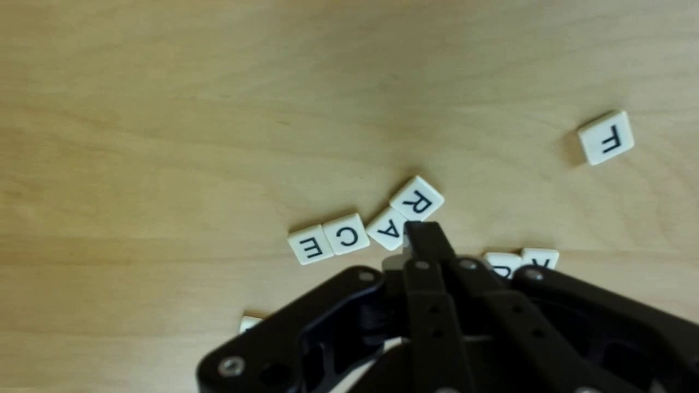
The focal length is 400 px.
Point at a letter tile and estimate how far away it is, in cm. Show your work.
Location: (345, 235)
Edges: (328, 241), (364, 228)
Apparent size = √((364 - 328)² + (241 - 228)²) = 38 px
Actual size ≈ 1.9 cm
Distance = focal length × actual size / apparent size = 400 × 1.9 / 38 = 20.0 cm
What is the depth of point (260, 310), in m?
0.224
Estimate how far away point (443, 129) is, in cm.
17.2
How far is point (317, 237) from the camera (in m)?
0.194
